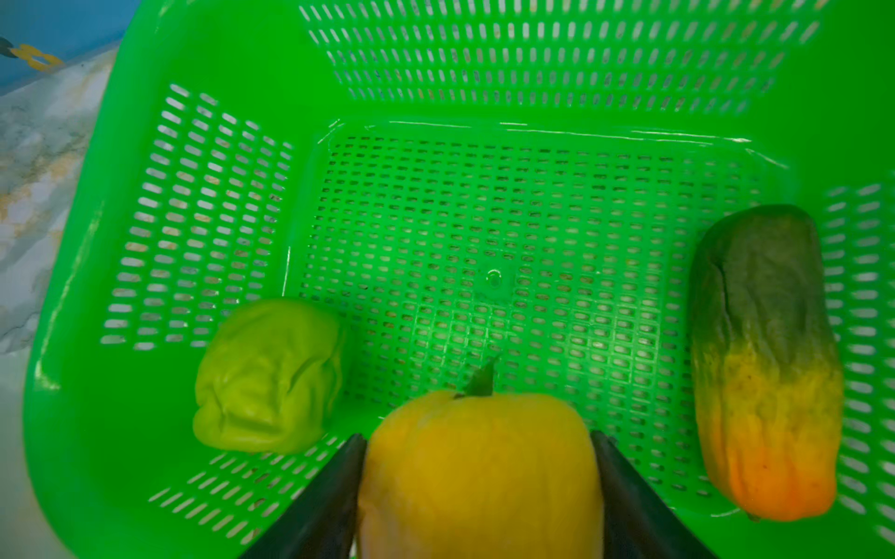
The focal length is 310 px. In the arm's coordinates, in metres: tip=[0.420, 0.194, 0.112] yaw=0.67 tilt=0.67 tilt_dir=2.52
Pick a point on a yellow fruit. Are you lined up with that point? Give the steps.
Yellow fruit: pixel (478, 473)
Spot straight below the gripper: (469, 448)
Error right in the image ≈ 0.008 m
Error up in the image ≈ 0.004 m
Image right, in the arm's axes = (cos(yaw), sin(yaw)) = (cos(0.67), sin(0.67)) = (0.784, 0.621)
Image up, in the arm's axes = (-sin(yaw), cos(yaw)) = (-0.621, 0.784)
Move = error right · image right + error up · image up = 0.008 · (0.784, 0.621) + 0.004 · (-0.621, 0.784) = (0.004, 0.008) m
Goal = tip + move = (0.420, 0.194) + (0.004, 0.008) = (0.424, 0.202) m
Distance to move = √(0.004² + 0.008²) = 0.009 m
Lined up (within 0.02 m)? 0.009 < 0.02, so yes
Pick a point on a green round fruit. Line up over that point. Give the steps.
Green round fruit: pixel (269, 378)
Spot straight below the gripper: (469, 448)
Error right in the image ≈ -0.097 m
Error up in the image ≈ 0.013 m
Image right, in the arm's axes = (cos(yaw), sin(yaw)) = (cos(0.67), sin(0.67)) = (0.784, 0.621)
Image up, in the arm's axes = (-sin(yaw), cos(yaw)) = (-0.621, 0.784)
Move = error right · image right + error up · image up = -0.097 · (0.784, 0.621) + 0.013 · (-0.621, 0.784) = (-0.084, -0.050) m
Goal = tip + move = (0.420, 0.194) + (-0.084, -0.050) = (0.336, 0.144) m
Distance to move = √((-0.084)² + (-0.050)²) = 0.098 m
Lined up before the move (within 0.02 m)? 0.098 ≥ 0.02, so no
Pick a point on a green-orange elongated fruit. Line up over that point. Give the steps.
Green-orange elongated fruit: pixel (765, 369)
Spot straight below the gripper: (469, 448)
Error right in the image ≈ 0.108 m
Error up in the image ≈ 0.018 m
Image right, in the arm's axes = (cos(yaw), sin(yaw)) = (cos(0.67), sin(0.67)) = (0.784, 0.621)
Image up, in the arm's axes = (-sin(yaw), cos(yaw)) = (-0.621, 0.784)
Move = error right · image right + error up · image up = 0.108 · (0.784, 0.621) + 0.018 · (-0.621, 0.784) = (0.073, 0.081) m
Goal = tip + move = (0.420, 0.194) + (0.073, 0.081) = (0.493, 0.275) m
Distance to move = √(0.073² + 0.081²) = 0.109 m
Lined up before the move (within 0.02 m)? 0.109 ≥ 0.02, so no
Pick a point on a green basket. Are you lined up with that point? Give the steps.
Green basket: pixel (145, 436)
Spot straight below the gripper: (469, 448)
Error right in the image ≈ -0.176 m
Error up in the image ≈ -0.016 m, after correcting for the viewing angle (in raw pixels, the point is above the landing spot)
Image right, in the arm's axes = (cos(yaw), sin(yaw)) = (cos(0.67), sin(0.67)) = (0.784, 0.621)
Image up, in the arm's axes = (-sin(yaw), cos(yaw)) = (-0.621, 0.784)
Move = error right · image right + error up · image up = -0.176 · (0.784, 0.621) + (-0.016) · (-0.621, 0.784) = (-0.128, -0.122) m
Goal = tip + move = (0.420, 0.194) + (-0.128, -0.122) = (0.292, 0.072) m
Distance to move = √((-0.128)² + (-0.122)²) = 0.177 m
Lined up (within 0.02 m)? 0.177 ≥ 0.02, so no
